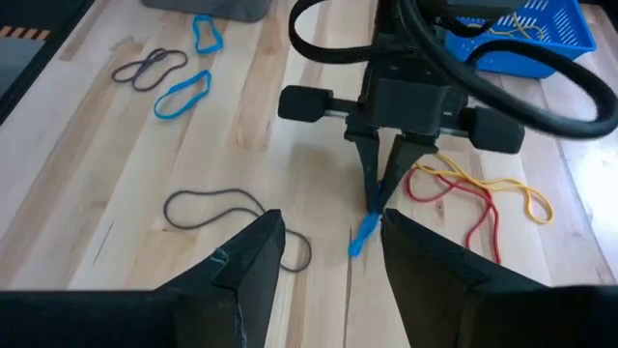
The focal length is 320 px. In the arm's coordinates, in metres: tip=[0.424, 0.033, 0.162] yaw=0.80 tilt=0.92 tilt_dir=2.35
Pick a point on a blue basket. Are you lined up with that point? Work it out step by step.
Blue basket: at (577, 42)
Spot straight below the gripper: (316, 306)
Error right in the image: about 0.295 m
Error up in the image: about 0.267 m
Image right, in the arm's axes = (cos(yaw), sin(yaw)) = (cos(0.80), sin(0.80)) = (0.697, 0.717)
Image up, in the arm's axes = (-sin(yaw), cos(yaw)) = (-0.717, 0.697)
Move = error right * image right + error up * image up = 0.295 * (0.697, 0.717) + 0.267 * (-0.717, 0.697) = (0.014, 0.398) m
New position = tip + move = (0.424, 0.033) + (0.014, 0.398) = (0.438, 0.431) m
Length of the move = sqrt(0.014^2 + 0.398^2) = 0.398 m
Lined up (within 0.02 m)? 0.398 >= 0.02, so no
